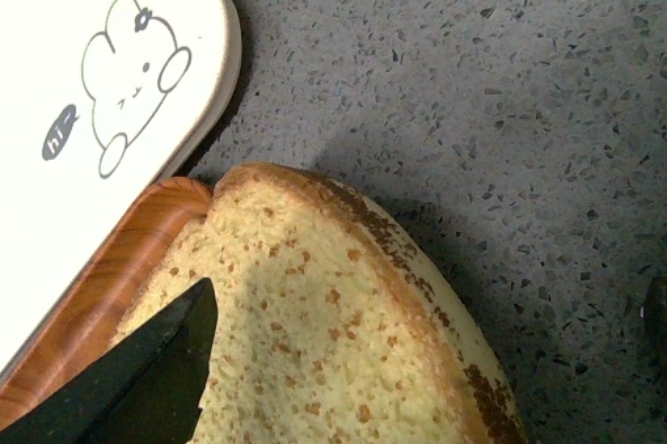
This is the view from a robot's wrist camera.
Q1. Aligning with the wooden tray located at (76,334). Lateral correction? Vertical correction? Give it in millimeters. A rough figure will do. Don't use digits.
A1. One hundred twenty-four millimetres left and eighty-two millimetres down

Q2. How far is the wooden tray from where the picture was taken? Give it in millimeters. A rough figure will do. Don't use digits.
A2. One hundred ninety-nine millimetres

